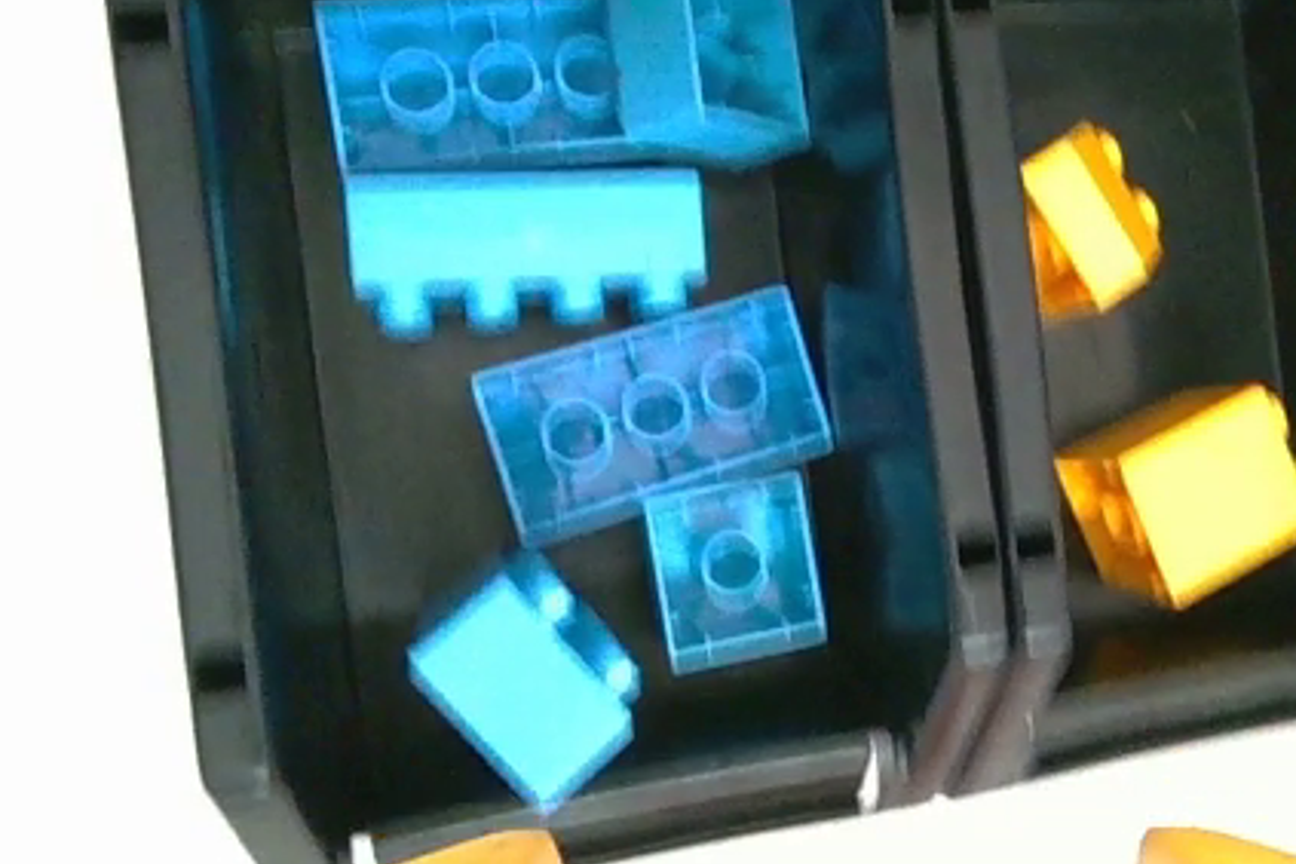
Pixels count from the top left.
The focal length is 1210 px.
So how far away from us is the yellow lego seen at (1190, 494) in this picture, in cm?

The camera is 25.3 cm from the yellow lego seen at (1190, 494).

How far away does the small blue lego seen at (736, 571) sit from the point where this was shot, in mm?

That's 240 mm.

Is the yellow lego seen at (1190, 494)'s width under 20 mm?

no

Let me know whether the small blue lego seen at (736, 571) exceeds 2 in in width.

no

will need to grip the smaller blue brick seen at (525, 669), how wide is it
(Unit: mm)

It measures about 33 mm.

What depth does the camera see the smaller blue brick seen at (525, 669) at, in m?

0.188 m, roughly.

